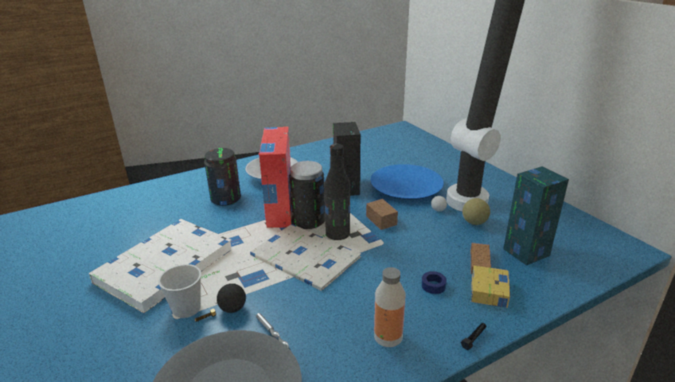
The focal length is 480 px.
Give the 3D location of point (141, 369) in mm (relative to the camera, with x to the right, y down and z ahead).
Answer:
(-336, 306, 828)

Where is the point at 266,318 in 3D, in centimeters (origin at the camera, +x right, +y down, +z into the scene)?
(-13.7, 24.5, 93.0)

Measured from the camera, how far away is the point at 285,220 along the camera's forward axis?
1.20 metres

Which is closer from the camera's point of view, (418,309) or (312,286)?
(418,309)

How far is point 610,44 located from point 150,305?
1.14m

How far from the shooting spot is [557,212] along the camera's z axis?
3.370 feet

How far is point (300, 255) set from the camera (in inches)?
42.94

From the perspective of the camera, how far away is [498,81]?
44.19 inches

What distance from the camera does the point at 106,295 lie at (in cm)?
99.4

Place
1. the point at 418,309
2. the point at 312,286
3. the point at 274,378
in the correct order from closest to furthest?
the point at 274,378
the point at 418,309
the point at 312,286

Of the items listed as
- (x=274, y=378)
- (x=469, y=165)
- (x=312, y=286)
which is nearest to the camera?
(x=274, y=378)

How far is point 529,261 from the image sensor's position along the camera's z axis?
1.06 m

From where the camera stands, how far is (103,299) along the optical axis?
984 millimetres

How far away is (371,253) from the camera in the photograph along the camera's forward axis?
1.11 m

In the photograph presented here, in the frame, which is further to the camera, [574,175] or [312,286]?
[574,175]

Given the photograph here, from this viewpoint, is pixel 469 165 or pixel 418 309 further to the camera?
pixel 469 165

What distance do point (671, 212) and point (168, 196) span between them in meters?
1.24

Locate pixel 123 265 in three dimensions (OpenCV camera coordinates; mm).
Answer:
(-458, 159, 1037)

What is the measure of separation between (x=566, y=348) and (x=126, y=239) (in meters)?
1.26

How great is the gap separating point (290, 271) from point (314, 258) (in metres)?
0.07

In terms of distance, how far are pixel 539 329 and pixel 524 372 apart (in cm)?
82.7

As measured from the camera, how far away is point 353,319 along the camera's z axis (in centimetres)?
92.5

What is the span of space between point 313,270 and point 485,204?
45.4cm
